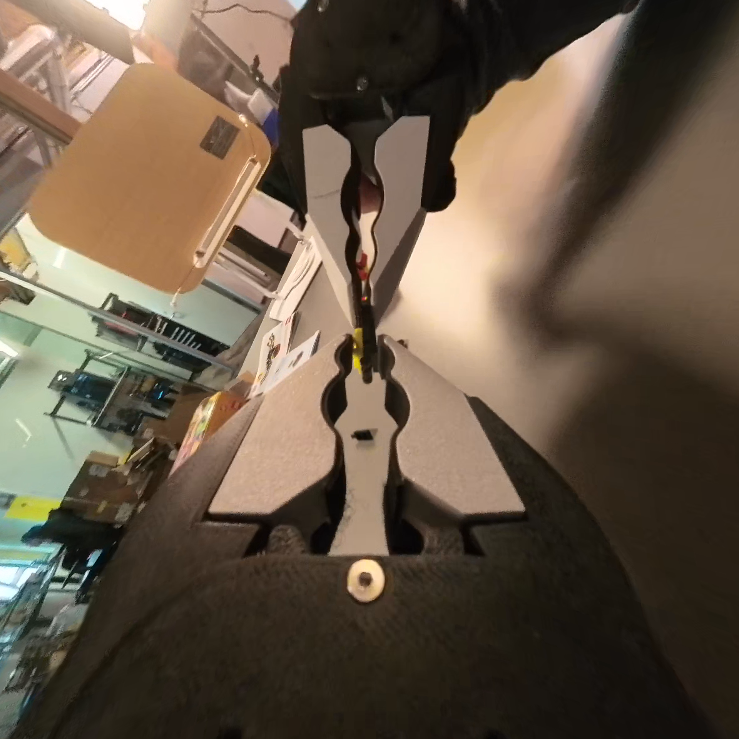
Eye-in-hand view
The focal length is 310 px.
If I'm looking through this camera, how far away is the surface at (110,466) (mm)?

3207 millimeters

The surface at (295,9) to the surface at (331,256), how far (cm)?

600.2 centimeters

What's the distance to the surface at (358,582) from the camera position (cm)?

5.1 centimeters

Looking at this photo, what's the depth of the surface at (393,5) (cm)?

13.9 centimeters

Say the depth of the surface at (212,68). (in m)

2.509 meters

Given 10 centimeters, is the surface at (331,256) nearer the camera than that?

no

